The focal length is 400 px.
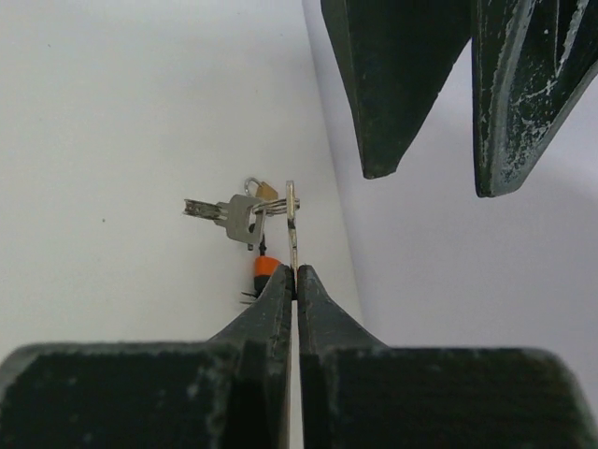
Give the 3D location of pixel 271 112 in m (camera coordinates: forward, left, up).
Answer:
(0.575, 0.040, 0.159)

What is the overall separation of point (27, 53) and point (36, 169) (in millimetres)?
94

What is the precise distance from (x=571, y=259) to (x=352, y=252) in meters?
0.330

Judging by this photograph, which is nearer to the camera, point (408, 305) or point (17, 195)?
point (17, 195)

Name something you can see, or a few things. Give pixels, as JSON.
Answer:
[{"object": "key", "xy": [291, 220]}, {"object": "spare keys", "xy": [234, 215]}]

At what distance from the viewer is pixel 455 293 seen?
641 millimetres

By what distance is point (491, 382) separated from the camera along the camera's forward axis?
3.3cm

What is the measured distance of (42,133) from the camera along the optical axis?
319 millimetres

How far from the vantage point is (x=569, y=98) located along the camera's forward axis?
0.362 feet

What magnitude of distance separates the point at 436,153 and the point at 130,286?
47.3cm

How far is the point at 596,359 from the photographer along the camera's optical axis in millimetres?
549

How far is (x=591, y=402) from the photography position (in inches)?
22.21

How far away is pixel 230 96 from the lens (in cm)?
50.9

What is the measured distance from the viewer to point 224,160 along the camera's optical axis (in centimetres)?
48.7

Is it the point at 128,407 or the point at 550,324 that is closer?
the point at 128,407

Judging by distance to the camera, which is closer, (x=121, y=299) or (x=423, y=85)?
(x=423, y=85)

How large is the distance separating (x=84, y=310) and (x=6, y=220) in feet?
0.301

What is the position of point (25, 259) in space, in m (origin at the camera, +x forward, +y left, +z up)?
(0.298, 0.206, -0.026)
